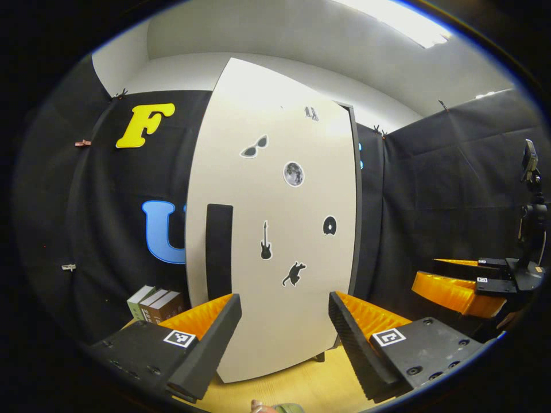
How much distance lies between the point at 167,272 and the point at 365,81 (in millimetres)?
2161

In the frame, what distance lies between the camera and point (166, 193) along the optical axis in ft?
2.155

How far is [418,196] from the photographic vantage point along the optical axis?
2.461 ft

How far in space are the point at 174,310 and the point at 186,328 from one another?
52.7 cm

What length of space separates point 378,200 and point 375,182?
11.9cm

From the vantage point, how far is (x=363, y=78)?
1146 millimetres

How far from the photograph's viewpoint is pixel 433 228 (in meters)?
0.649

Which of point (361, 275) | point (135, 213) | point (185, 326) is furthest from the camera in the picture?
point (361, 275)

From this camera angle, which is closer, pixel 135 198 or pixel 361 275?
pixel 135 198

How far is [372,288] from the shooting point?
2.848ft

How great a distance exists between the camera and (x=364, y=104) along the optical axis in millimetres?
1149

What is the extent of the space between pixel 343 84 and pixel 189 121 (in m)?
1.282

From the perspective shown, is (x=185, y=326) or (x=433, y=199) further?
(x=433, y=199)

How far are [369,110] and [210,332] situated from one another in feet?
5.390

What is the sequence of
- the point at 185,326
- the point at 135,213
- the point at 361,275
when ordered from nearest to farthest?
the point at 185,326 → the point at 135,213 → the point at 361,275

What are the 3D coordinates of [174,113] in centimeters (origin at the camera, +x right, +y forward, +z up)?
(-48.9, 67.3, 50.5)

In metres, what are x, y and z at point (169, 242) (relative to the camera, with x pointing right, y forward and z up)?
(-0.442, 0.655, -0.168)

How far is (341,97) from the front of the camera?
112.3 cm

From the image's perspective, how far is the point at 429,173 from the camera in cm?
68.4

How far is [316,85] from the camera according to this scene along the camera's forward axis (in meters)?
1.086

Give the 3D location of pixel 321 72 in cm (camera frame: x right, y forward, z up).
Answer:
(37.0, 111.4, 128.7)

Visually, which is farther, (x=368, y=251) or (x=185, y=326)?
(x=368, y=251)

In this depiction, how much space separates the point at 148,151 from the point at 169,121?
0.599 feet
